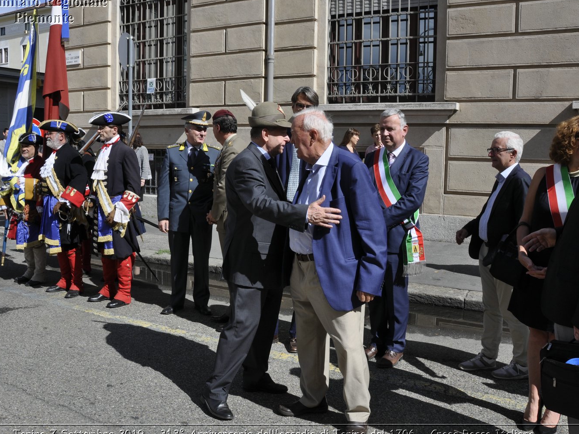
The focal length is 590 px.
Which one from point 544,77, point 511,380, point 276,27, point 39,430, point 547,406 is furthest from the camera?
point 276,27

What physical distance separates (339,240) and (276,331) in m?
1.88

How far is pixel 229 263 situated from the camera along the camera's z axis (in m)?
3.90

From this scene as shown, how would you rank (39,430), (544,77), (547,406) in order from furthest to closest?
(544,77) > (39,430) > (547,406)

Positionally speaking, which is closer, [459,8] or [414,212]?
[414,212]

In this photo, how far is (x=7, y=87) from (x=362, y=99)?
2644 centimetres

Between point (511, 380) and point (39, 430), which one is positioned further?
point (511, 380)

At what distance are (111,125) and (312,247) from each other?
3.60m

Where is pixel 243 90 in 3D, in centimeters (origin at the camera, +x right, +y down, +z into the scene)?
(-88, -243, 1129)

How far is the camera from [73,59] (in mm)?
13911

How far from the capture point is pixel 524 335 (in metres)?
4.21

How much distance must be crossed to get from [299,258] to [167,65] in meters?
10.4

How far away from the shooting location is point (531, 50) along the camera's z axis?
8775 mm

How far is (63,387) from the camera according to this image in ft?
13.0

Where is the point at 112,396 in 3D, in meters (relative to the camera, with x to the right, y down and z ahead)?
(-1.16, 1.18, 3.86)

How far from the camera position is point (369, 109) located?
1004cm

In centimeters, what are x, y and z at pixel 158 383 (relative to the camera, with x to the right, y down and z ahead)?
(-92, 117, 414)

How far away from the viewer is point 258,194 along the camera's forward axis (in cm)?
361

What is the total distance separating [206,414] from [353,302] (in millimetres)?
1204

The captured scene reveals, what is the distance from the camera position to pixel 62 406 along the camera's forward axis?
3671 mm

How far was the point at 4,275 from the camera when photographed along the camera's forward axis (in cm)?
761

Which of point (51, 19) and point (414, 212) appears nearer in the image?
point (414, 212)

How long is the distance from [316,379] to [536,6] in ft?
24.1
